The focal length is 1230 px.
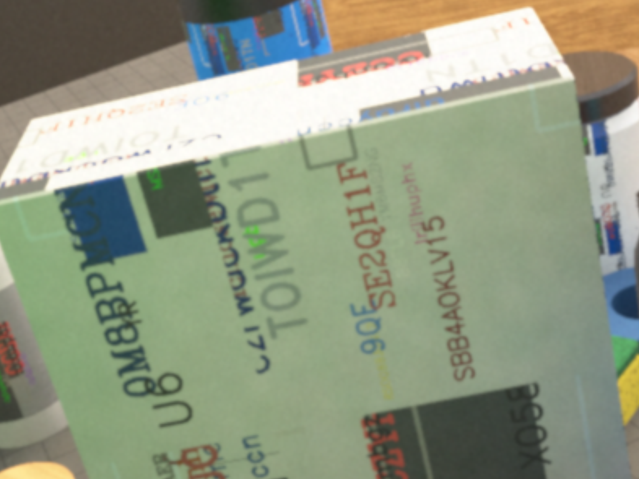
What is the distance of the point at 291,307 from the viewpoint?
329mm

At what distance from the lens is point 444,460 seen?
0.352 m

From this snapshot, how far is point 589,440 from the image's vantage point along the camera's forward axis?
1.147 ft

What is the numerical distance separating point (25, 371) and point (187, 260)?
293 mm

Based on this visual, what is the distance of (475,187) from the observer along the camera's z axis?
31.3 centimetres

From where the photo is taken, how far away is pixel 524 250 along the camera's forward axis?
322 millimetres

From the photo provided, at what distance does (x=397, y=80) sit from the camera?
32.6 centimetres

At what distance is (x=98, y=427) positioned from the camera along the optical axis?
0.345m

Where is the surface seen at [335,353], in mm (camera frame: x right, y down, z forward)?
(4, 31, 335)

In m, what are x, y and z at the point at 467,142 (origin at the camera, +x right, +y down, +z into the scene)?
(0.037, -0.024, 0.308)

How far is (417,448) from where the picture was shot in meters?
0.350

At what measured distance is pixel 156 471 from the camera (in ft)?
1.156

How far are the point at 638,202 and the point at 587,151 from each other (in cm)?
4.0

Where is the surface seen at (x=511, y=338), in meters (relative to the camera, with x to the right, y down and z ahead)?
(0.052, 0.027, 0.334)
